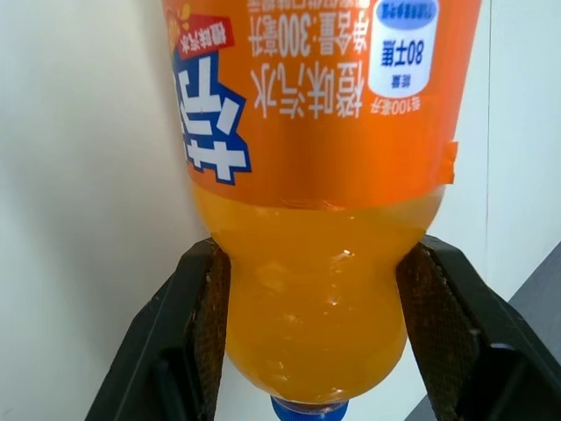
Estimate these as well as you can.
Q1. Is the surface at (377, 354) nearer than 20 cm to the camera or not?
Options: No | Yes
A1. Yes

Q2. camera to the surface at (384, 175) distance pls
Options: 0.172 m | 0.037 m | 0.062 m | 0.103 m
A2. 0.062 m

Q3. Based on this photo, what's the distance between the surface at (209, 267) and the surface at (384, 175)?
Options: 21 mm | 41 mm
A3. 41 mm

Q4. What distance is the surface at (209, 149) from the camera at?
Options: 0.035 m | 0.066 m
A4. 0.066 m

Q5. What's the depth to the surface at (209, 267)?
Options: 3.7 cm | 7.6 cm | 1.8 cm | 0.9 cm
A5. 7.6 cm

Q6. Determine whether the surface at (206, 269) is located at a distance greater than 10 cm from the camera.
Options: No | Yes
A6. No

